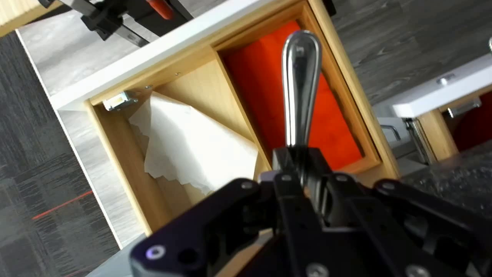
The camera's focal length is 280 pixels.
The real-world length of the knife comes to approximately 64 mm.
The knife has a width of 19 mm.
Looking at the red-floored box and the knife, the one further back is the red-floored box.
